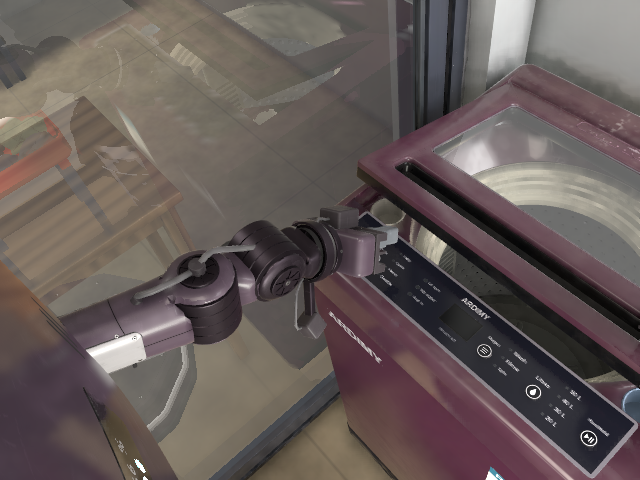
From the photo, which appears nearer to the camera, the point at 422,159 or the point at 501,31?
the point at 422,159

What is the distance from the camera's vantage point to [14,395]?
148 mm

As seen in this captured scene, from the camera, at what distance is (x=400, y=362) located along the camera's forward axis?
0.823m

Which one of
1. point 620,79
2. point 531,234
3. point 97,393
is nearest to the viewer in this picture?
point 97,393

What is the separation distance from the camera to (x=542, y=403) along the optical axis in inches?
26.96

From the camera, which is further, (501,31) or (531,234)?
(501,31)

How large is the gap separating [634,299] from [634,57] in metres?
0.455

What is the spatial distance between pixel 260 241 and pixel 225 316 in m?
0.082

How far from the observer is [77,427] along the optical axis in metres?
0.183

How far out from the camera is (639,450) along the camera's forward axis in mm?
643

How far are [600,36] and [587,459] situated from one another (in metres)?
0.671

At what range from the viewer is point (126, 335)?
52.0 cm

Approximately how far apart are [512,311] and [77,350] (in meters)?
1.235

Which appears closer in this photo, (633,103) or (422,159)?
(422,159)

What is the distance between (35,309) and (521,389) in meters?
0.597

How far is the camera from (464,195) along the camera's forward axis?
807 mm

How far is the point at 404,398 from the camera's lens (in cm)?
93.6

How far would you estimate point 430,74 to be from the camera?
1036mm

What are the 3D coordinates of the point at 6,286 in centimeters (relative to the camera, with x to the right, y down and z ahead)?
(-11.4, 1.7, 21.5)

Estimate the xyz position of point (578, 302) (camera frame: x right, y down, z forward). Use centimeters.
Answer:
(29.7, 7.2, 67.8)

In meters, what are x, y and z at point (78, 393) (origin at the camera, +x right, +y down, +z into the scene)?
(-0.086, 0.055, 0.210)

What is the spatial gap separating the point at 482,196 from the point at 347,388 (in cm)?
59.8

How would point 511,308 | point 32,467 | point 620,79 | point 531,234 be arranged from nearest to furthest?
point 32,467, point 531,234, point 620,79, point 511,308
